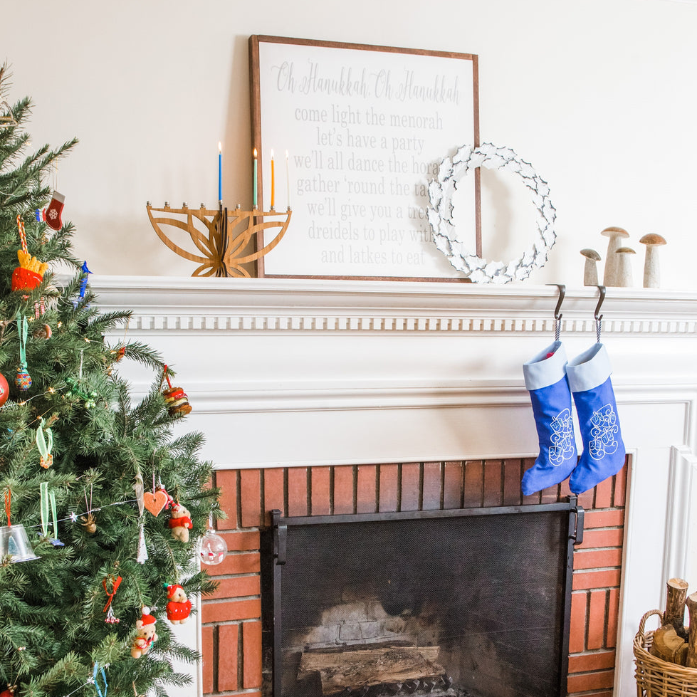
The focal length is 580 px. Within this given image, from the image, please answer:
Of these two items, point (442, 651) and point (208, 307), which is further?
point (442, 651)

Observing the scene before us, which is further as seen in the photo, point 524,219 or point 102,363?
point 524,219

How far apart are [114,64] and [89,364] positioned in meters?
0.85

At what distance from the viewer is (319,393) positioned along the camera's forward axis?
1351 millimetres

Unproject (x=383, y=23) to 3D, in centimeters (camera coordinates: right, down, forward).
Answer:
(9, -83, 150)

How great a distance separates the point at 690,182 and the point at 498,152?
63 centimetres

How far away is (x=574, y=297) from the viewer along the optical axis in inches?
54.3

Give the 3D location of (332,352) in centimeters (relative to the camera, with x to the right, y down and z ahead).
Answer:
(-4, 1, 135)

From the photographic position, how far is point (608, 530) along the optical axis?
1548mm

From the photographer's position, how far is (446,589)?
4.87 ft

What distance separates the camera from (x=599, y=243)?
5.33ft

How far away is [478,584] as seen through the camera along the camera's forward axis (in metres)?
1.50

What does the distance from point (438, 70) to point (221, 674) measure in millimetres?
1596

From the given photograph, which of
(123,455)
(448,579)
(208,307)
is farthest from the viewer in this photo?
(448,579)

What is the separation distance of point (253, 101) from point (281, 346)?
1.96ft

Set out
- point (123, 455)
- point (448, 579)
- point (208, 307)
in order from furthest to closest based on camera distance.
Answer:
point (448, 579) > point (208, 307) > point (123, 455)

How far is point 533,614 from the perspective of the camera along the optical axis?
1526 millimetres

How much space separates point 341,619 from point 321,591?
99 mm

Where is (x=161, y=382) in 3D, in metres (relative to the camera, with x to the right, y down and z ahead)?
(-0.34, 0.06, 1.07)

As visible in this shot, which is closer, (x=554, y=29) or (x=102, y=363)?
(x=102, y=363)

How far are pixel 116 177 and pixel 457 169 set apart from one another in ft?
2.72

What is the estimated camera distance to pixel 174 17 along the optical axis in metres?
1.39

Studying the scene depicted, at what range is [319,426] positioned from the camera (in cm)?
137
